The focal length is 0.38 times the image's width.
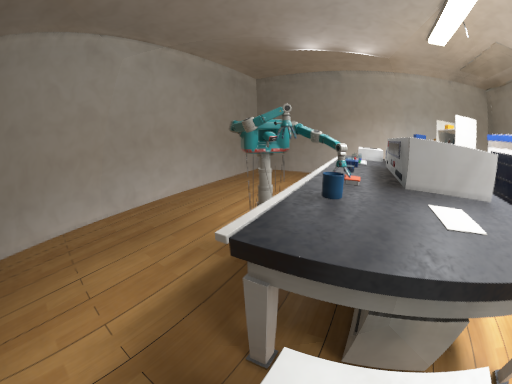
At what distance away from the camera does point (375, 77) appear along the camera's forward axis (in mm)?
4479

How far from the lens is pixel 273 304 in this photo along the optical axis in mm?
694

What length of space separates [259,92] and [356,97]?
11.173 feet

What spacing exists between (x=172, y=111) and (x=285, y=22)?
295.8 centimetres

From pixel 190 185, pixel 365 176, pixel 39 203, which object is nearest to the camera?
pixel 365 176

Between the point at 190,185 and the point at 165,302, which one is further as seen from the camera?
the point at 190,185

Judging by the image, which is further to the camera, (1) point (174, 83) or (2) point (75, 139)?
(1) point (174, 83)

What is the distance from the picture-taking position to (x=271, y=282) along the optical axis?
621mm

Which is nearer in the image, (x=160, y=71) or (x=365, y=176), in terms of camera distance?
(x=365, y=176)

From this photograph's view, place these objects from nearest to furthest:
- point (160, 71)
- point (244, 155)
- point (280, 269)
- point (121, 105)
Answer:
point (280, 269) → point (121, 105) → point (160, 71) → point (244, 155)

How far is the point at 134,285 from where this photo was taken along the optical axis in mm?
1385

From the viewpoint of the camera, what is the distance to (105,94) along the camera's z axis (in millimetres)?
2430

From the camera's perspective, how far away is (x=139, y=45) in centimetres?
266.7

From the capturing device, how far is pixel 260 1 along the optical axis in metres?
2.003

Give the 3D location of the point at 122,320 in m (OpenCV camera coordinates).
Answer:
(-0.978, 0.941, 0.991)

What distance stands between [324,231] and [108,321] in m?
1.589

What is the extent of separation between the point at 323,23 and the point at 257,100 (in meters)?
4.332

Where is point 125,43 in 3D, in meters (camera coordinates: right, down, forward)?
(-2.484, -2.827, 2.400)

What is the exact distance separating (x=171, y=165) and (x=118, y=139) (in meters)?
1.377

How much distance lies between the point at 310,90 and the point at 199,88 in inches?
138.35

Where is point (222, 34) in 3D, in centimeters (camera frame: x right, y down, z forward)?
(-67.7, -318.1, 305.3)

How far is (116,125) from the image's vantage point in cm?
277.3

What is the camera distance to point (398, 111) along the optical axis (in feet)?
14.519
